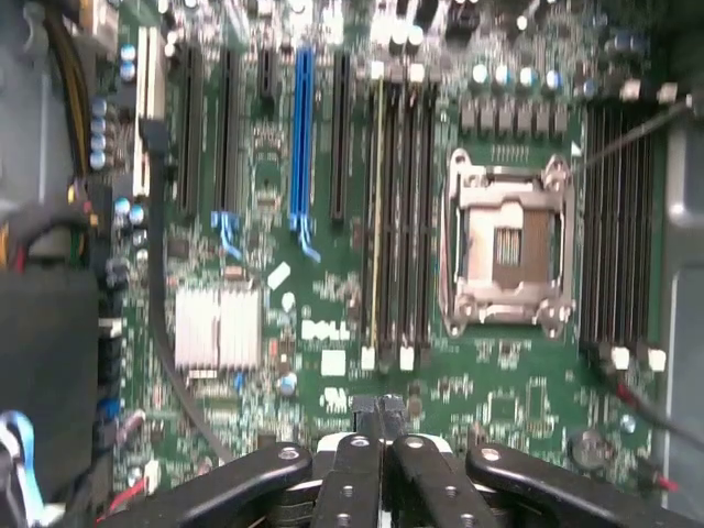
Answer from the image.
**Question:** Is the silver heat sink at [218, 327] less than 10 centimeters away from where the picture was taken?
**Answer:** no

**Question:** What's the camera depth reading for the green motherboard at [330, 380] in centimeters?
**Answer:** 24.2 centimeters

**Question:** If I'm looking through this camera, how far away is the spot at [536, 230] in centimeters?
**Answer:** 24.1 centimeters

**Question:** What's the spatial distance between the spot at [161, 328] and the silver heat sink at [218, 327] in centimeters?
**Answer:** 3.4 centimeters

